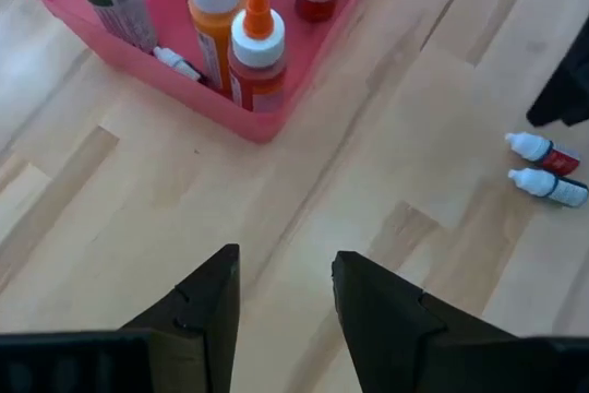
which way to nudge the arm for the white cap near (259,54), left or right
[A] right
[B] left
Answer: [B] left
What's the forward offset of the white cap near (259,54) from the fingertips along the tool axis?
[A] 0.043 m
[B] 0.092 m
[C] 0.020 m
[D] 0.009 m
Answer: [B] 0.092 m
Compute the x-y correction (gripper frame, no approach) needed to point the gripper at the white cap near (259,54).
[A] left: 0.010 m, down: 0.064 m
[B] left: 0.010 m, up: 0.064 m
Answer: [B] left: 0.010 m, up: 0.064 m
